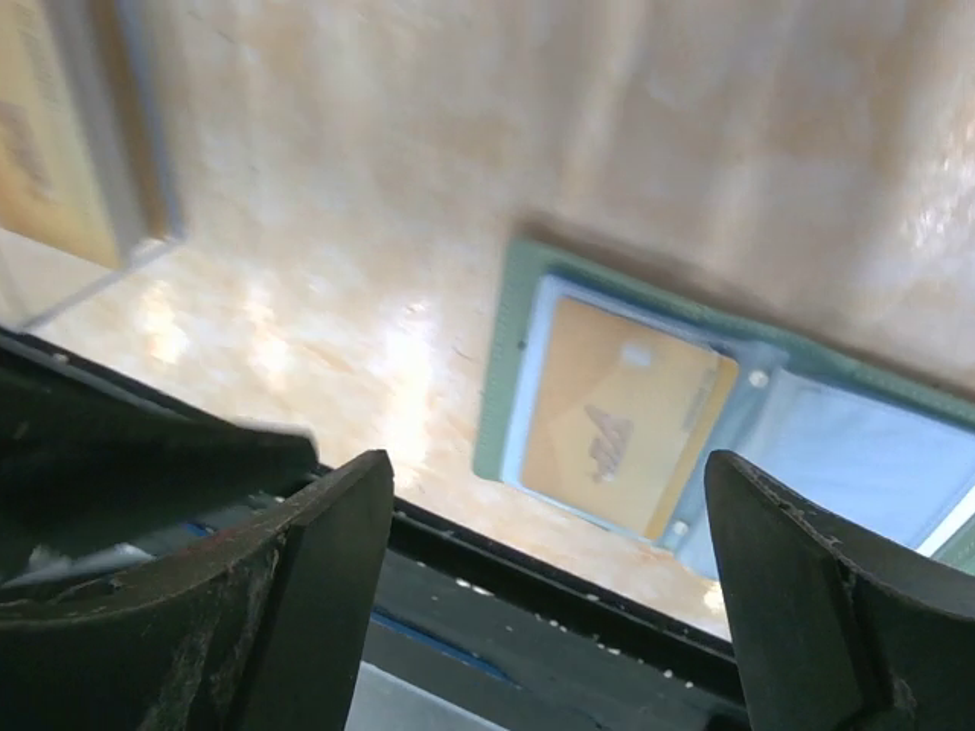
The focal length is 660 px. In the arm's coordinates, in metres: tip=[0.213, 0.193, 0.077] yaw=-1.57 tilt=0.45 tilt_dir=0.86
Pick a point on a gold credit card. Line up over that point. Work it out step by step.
Gold credit card: pixel (634, 387)
Where the gripper would land: (615, 345)
Error right in the image ≈ 0.006 m
Error up in the image ≈ -0.015 m
Image right, in the arm's axes = (cos(yaw), sin(yaw)) = (cos(-1.57), sin(-1.57)) = (0.001, -1.000)
Image up, in the arm's axes = (-sin(yaw), cos(yaw)) = (1.000, 0.001)
Move = error right × image right + error up × image up = 0.006 × (0.001, -1.000) + (-0.015) × (1.000, 0.001) = (-0.015, -0.006) m
Target = tip + move = (0.213, 0.193) + (-0.015, -0.006) = (0.198, 0.187) m
Distance to move = √((-0.015)² + (-0.006)²) = 0.016 m
Already lined up (within 0.02 m)? 0.016 < 0.02, so yes
